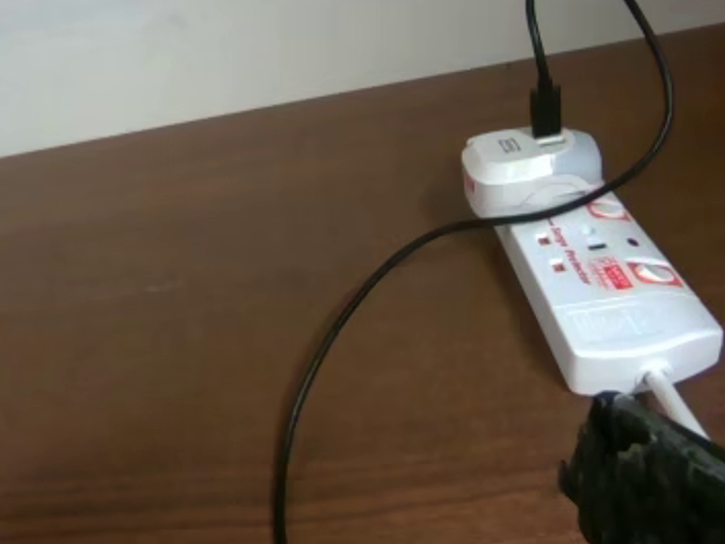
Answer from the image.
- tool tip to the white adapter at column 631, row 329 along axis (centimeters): 16
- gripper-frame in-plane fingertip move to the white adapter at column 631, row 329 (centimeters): 15 to the right, 11 down
